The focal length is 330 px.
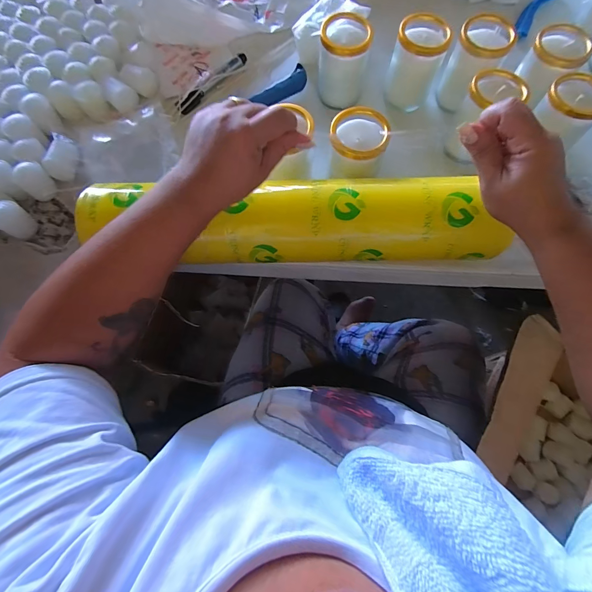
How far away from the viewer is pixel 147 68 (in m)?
0.510

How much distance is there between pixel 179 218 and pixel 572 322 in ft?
1.170

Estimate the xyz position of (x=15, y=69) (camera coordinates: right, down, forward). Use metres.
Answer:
(-0.407, -0.329, 0.475)

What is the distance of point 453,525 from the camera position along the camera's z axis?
180 millimetres

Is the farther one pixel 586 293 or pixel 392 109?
pixel 392 109

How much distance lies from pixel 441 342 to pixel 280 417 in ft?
1.305

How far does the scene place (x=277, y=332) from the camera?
1.831ft

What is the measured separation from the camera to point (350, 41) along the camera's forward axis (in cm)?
43.7

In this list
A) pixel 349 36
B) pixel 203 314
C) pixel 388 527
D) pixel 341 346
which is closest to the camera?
pixel 388 527

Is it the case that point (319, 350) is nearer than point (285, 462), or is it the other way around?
point (285, 462)

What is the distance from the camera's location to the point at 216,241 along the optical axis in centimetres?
35.4

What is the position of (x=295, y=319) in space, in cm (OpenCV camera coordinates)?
(-0.1, 4.1, 57.5)

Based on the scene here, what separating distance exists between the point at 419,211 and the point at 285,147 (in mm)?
155

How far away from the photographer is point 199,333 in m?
1.054

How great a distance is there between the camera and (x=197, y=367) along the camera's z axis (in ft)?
3.500

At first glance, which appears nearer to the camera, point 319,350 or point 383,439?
point 383,439

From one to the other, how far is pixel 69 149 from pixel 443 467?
0.578 m

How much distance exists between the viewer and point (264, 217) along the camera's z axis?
1.149 feet

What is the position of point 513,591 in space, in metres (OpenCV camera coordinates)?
(0.102, 0.139, 0.154)

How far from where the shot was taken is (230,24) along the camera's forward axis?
1.730ft

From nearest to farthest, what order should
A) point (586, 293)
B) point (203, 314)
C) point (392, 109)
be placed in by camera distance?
point (586, 293) → point (392, 109) → point (203, 314)

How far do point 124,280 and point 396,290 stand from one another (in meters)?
0.971

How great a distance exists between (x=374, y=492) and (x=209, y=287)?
93.5 cm
